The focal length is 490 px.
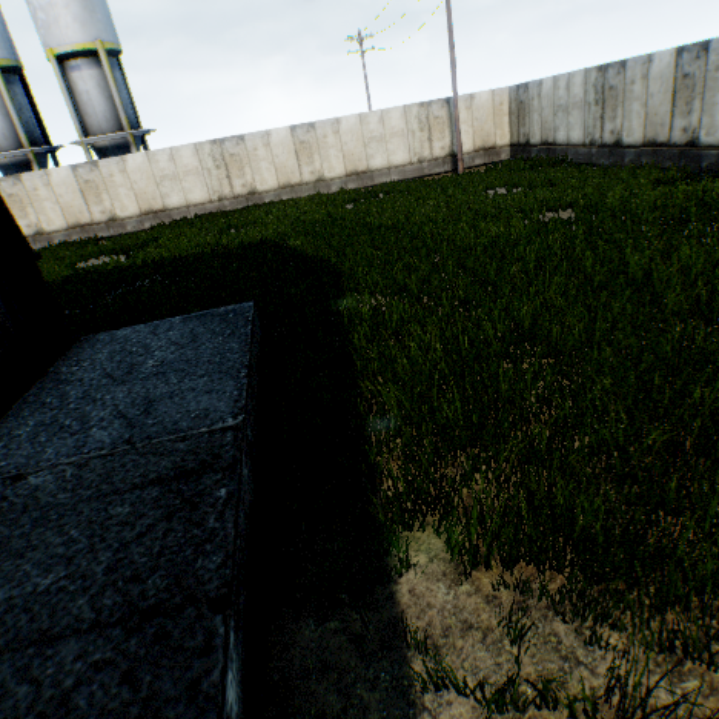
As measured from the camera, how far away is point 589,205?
12.9 meters

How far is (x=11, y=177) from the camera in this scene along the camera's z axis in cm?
2408

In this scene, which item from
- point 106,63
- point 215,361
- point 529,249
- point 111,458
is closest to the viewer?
point 111,458

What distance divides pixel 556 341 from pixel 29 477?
6156 mm

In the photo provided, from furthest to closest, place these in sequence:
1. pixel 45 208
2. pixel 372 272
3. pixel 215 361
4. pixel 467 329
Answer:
pixel 45 208 → pixel 372 272 → pixel 467 329 → pixel 215 361

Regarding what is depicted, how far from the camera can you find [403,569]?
3.91m

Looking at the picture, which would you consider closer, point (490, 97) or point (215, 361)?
point (215, 361)

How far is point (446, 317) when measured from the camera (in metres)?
7.69

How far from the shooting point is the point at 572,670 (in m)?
3.03

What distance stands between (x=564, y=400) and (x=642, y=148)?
1686 cm

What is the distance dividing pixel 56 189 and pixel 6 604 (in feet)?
88.0

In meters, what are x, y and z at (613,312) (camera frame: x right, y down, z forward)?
(3.70, -0.69, 7.12)

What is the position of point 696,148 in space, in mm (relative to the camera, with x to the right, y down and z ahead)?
(10689, -6700, 15464)

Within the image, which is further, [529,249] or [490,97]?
[490,97]

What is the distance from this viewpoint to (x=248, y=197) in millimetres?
26218

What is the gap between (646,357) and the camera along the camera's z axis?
5.75m

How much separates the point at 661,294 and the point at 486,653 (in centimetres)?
562

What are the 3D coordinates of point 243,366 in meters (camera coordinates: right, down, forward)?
(-1.48, 0.08, 6.32)

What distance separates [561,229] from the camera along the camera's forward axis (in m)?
11.0

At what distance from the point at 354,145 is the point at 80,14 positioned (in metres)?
16.6

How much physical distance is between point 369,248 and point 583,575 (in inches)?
387

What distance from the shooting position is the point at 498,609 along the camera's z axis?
3.47m

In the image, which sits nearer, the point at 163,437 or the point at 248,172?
the point at 163,437
